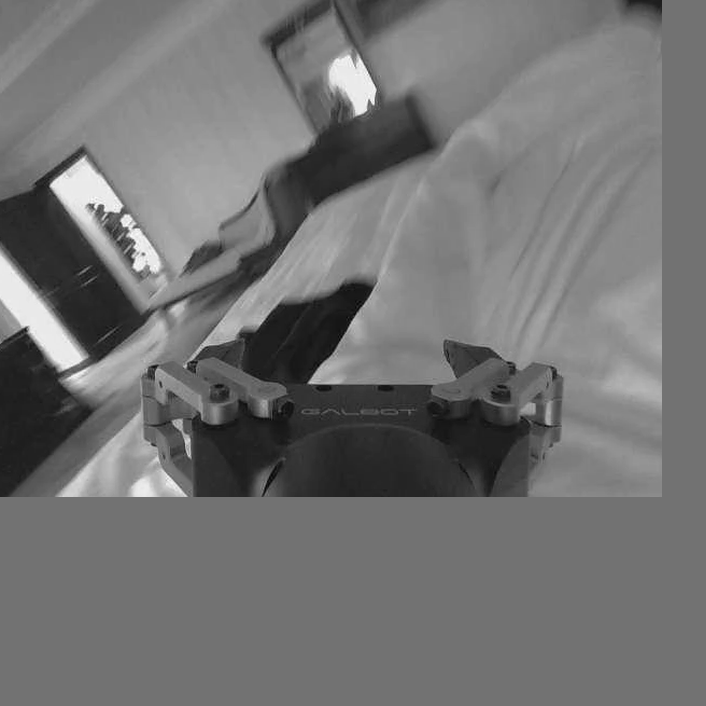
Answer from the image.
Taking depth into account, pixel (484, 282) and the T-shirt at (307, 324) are 0.32 m apart.
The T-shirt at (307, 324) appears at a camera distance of 0.70 m.
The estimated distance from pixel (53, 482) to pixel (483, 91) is 4.05 m.
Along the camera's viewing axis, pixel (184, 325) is 4.10 m out.
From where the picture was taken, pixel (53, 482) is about 2.39 m away.
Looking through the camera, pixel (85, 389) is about 3.85 m away.
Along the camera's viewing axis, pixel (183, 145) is 4.22 m out.
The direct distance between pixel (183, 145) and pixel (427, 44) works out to 2.48 m.
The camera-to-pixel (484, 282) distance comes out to 0.47 m.
